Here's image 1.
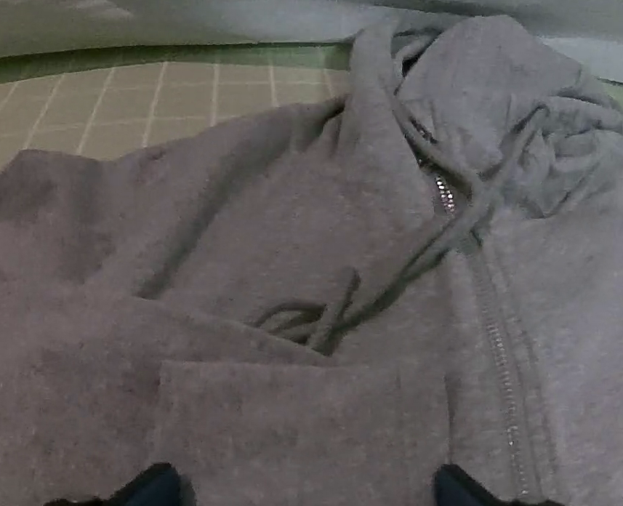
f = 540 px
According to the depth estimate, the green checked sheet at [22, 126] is 28.9 centimetres from the camera.
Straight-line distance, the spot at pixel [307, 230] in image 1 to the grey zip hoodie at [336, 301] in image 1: 4.1 centimetres.
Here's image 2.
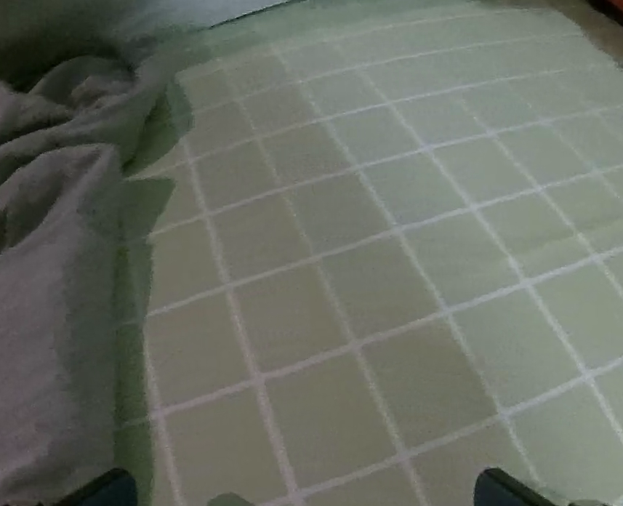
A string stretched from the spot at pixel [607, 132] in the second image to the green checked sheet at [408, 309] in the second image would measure 17.3 centimetres.
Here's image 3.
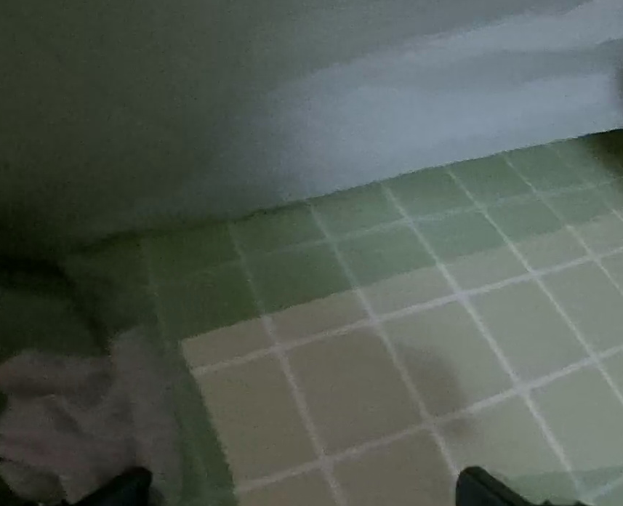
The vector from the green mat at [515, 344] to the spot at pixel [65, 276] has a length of 17.1 centimetres.
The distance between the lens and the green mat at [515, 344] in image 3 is 18.8 centimetres.
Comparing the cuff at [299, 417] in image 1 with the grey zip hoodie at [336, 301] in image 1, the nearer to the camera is the cuff.
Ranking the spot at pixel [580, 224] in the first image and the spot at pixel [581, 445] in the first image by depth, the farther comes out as the spot at pixel [580, 224] in the first image.
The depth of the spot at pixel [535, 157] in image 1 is 24.9 centimetres.
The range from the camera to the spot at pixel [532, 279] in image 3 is 21.2 centimetres.
